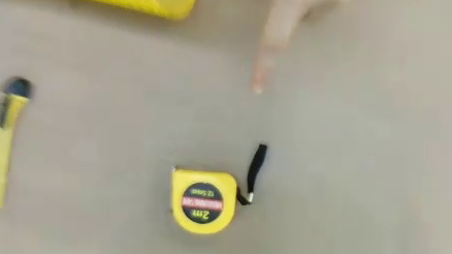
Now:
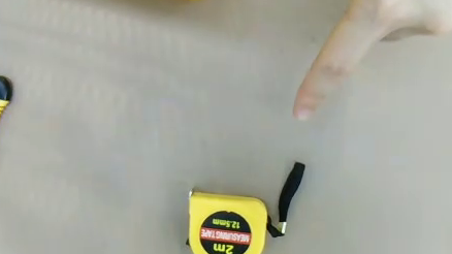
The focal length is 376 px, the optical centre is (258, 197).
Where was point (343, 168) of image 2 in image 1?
[298, 149]
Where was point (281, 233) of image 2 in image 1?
[249, 202]
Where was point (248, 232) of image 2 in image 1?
[220, 200]
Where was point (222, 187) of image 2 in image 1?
[200, 165]
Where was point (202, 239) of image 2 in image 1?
[183, 206]
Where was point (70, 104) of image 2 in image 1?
[79, 101]
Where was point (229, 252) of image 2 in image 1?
[206, 217]
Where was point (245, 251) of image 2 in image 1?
[218, 216]
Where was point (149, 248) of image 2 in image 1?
[140, 217]
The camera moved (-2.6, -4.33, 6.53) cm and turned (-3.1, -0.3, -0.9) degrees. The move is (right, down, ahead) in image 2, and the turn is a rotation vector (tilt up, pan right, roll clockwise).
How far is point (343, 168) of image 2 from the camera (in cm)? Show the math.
In image 1: (298, 149)
Lens distortion: small
Corrected for the turn = (298, 149) rotated by (3.1, 0.3, 0.9) degrees = (301, 129)
Disparity in x = 301 - 343 = -42 px
Pixels from centre = 301 - 258 = 43 px
Depth = (focal length * move right - pixels from centre * move ahead) / disparity = (376 * (-2.6) - 43 * 6.53) / (-42) = (-977.6 - 280.79) / (-42) = -1258.39 / (-42) = 30.0 cm
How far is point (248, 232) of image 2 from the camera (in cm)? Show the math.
In image 1: (220, 200)
Lens distortion: small
Corrected for the turn = (220, 200) rotated by (3.1, 0.3, 0.9) degrees = (222, 179)
Disparity in y = 179 - 232 = -53 px
Pixels from centre = 179 - 197 = -18 px
Depth = (focal length * move down - pixels from centre * move ahead) / disparity = (376 * (-4.33) - (-18) * 6.53) / (-53) = (-1628.08 - (-117.54)) / (-53) = -1510.54 / (-53) = 28.5 cm
